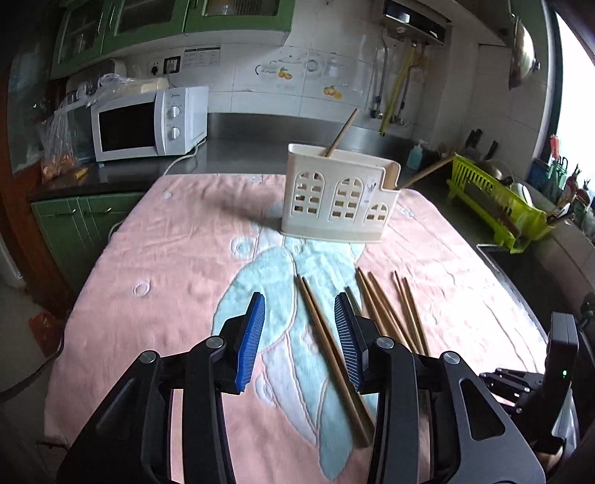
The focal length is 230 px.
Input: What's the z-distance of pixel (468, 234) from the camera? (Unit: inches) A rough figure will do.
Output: 22
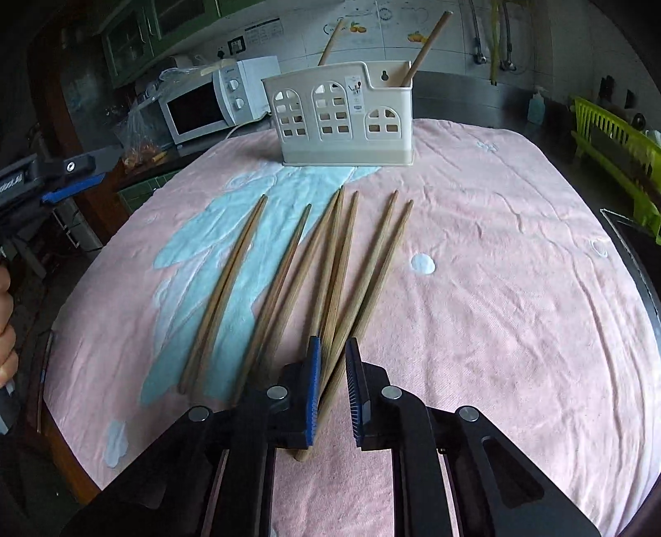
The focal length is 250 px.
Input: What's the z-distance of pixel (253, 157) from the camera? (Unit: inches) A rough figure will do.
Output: 16
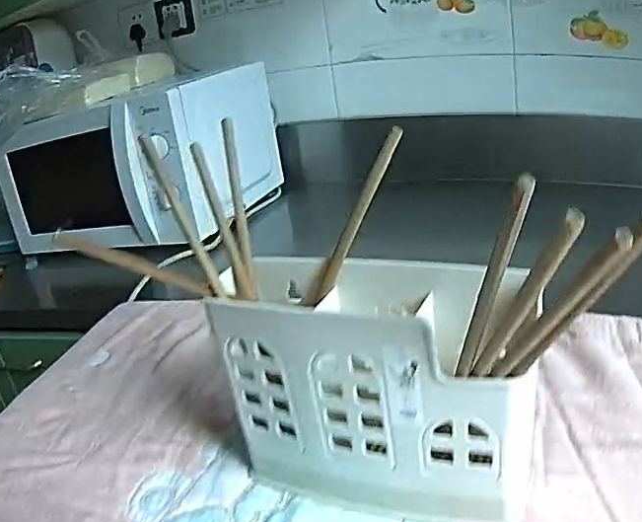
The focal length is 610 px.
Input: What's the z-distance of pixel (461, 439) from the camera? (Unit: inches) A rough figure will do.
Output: 12
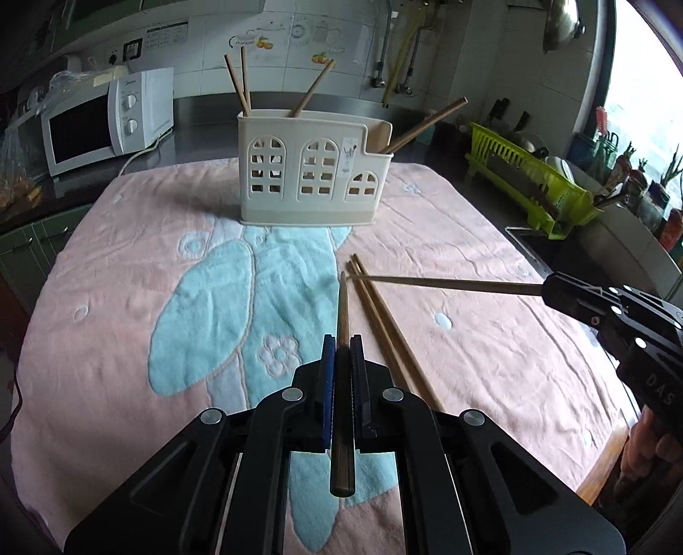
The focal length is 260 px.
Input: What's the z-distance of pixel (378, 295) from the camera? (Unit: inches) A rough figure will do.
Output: 11
